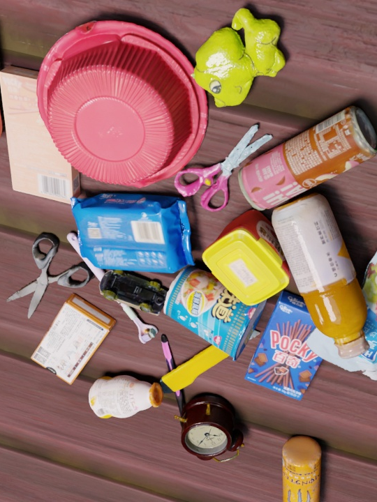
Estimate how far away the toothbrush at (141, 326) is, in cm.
88.2
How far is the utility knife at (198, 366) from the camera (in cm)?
91.2
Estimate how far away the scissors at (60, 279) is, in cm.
91.1
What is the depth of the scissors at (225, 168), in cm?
74.0
